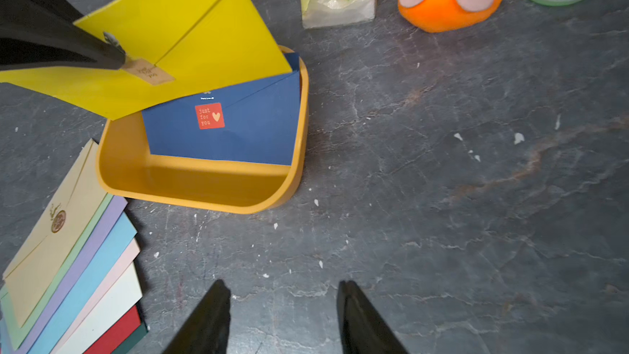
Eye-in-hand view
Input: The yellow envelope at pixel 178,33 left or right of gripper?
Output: Left
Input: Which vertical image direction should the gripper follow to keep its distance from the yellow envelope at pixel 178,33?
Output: Down
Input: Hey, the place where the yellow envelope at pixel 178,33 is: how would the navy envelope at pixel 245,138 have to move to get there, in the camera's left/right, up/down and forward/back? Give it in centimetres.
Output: Left: 3 cm; up: 6 cm; back: 10 cm
